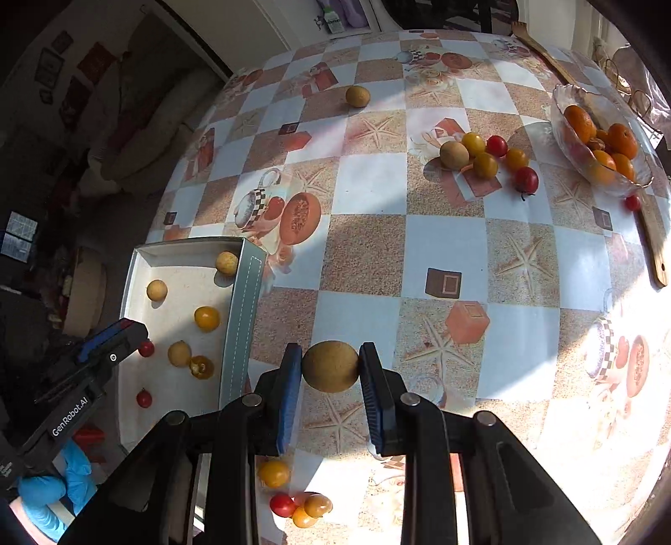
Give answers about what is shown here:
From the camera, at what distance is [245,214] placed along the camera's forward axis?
0.26 m

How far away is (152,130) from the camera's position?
0.70m

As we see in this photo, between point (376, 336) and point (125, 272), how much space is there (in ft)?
6.19

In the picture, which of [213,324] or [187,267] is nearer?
[213,324]

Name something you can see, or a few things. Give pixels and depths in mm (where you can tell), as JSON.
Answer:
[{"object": "tan round fruit", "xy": [330, 366], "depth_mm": 111}, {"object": "lone tan fruit", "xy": [357, 95], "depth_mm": 218}, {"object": "wooden spatula", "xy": [652, 235]}, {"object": "box", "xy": [243, 310], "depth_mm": 202}]

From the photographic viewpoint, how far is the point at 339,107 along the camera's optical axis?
0.811 ft

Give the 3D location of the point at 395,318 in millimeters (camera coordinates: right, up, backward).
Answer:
(47, -23, -177)

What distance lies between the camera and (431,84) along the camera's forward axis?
21.1cm

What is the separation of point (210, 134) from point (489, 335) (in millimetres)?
447

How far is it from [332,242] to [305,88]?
254 mm

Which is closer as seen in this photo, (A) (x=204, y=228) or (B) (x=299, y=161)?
(B) (x=299, y=161)

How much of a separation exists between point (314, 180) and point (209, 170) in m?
0.18

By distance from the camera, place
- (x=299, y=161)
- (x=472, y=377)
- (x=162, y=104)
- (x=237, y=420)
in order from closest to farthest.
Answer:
(x=237, y=420), (x=472, y=377), (x=299, y=161), (x=162, y=104)

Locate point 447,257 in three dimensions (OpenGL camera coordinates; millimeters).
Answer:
(86, 21, -173)

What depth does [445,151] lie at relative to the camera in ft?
0.56

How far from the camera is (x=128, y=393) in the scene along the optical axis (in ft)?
0.84

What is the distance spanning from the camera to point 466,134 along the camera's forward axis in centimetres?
16.6

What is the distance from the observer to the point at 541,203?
14.9cm
